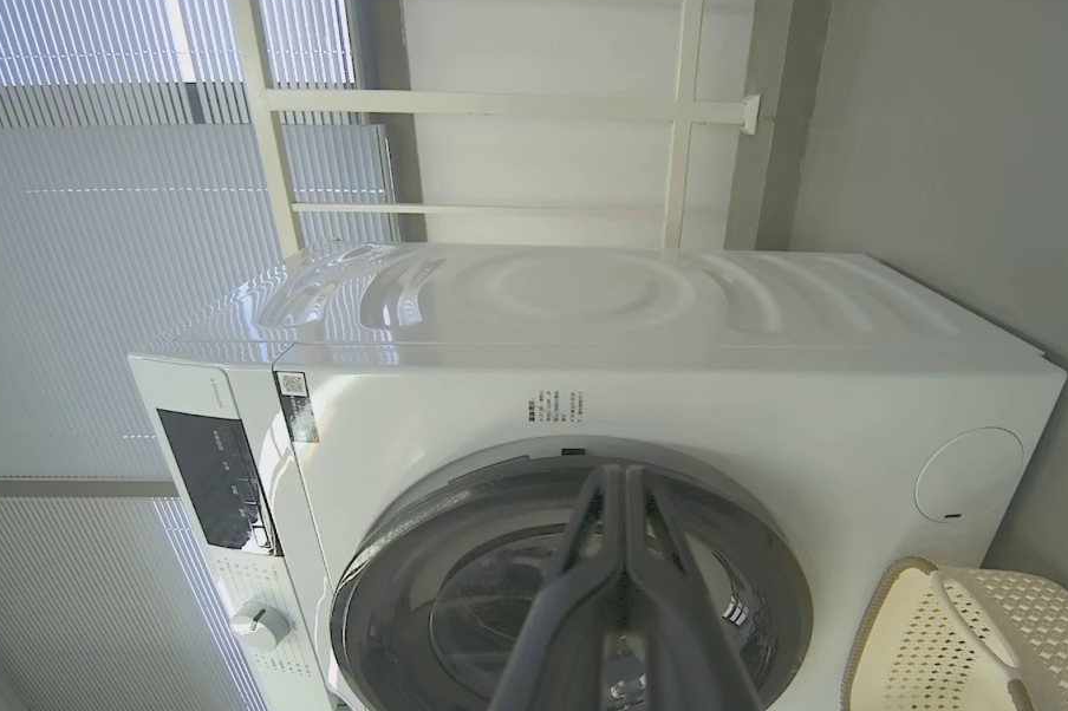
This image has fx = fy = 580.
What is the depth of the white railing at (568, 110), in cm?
106.0
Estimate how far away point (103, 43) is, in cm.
111.1
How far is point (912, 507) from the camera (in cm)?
54.4
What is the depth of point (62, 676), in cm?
186.5
